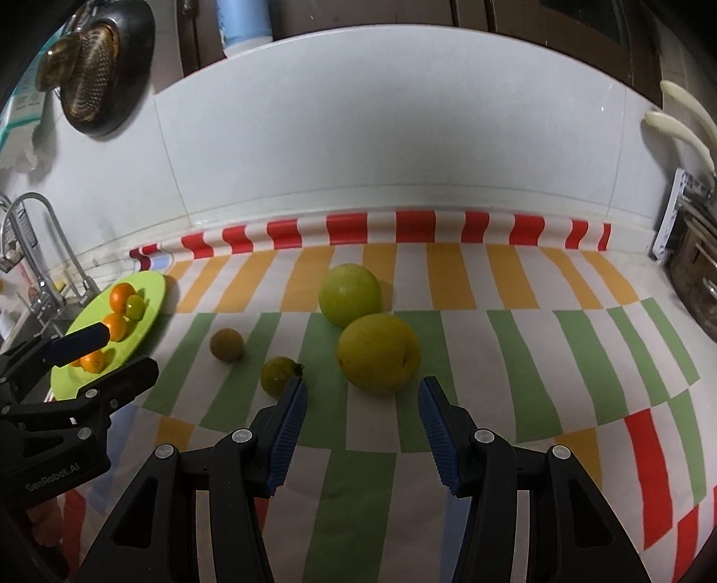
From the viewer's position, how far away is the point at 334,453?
14.5cm

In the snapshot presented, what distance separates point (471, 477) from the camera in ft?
0.205

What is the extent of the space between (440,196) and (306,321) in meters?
0.198

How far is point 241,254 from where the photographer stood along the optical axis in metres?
0.327

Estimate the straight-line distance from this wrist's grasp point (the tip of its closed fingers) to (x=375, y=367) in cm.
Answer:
2.0

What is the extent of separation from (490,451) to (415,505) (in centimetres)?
8.2

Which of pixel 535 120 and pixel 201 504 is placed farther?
pixel 535 120

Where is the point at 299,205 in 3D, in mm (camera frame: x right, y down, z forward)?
(-75, -122, 303)

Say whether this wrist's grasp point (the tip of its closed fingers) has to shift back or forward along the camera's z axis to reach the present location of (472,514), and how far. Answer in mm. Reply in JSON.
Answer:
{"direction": "back", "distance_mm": 80}

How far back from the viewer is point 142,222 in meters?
0.319

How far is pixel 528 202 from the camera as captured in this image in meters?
0.268

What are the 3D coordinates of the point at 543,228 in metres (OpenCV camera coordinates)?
(0.212, -0.095, 0.264)

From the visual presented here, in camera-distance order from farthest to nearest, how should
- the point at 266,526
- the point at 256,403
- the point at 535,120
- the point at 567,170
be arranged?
the point at 567,170 → the point at 535,120 → the point at 256,403 → the point at 266,526

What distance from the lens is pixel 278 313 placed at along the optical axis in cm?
23.8

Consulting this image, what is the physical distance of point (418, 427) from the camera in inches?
6.01

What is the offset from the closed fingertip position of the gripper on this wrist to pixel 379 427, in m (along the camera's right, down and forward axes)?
(0.009, 0.035, 0.026)

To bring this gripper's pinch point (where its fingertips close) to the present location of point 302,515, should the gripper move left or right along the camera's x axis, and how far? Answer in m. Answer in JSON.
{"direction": "left", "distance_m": 0.034}

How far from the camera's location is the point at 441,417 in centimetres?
8.7

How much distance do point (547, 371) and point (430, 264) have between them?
153mm

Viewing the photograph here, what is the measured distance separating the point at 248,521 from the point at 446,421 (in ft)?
0.222

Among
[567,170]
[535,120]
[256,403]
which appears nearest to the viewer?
[256,403]

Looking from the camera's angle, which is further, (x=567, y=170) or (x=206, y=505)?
(x=567, y=170)

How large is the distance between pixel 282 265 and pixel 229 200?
122mm

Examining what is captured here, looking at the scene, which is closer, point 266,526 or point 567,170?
point 266,526

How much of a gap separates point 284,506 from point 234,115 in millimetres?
355

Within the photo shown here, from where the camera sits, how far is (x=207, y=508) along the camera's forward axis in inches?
4.56

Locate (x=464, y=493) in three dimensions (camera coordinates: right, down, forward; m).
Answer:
(0.029, 0.052, 0.062)
